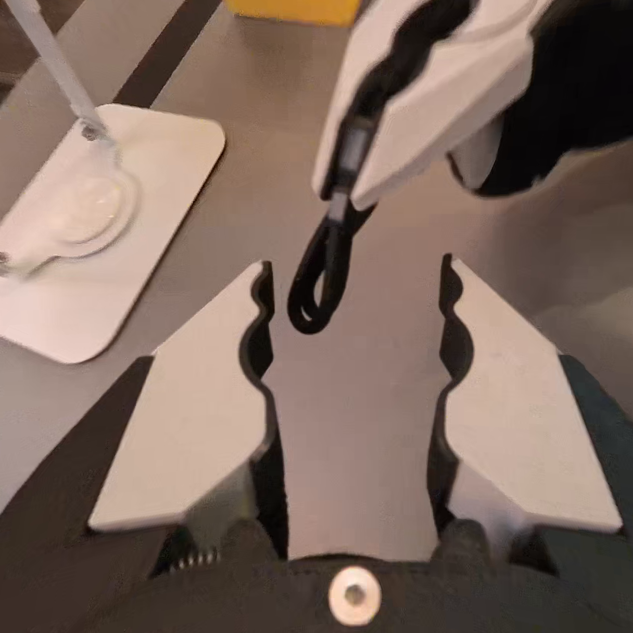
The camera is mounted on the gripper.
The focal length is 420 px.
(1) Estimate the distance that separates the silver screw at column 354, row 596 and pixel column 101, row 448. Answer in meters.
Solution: Roughly 0.048 meters.
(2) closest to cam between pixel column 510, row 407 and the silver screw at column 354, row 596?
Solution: The silver screw at column 354, row 596.
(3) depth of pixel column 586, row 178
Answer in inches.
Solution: Roughly 10.2 inches.
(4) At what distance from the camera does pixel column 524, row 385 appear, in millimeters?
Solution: Roughly 80 millimeters.
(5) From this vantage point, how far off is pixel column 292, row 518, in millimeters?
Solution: Roughly 240 millimeters.
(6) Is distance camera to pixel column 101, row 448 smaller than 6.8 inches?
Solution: Yes.
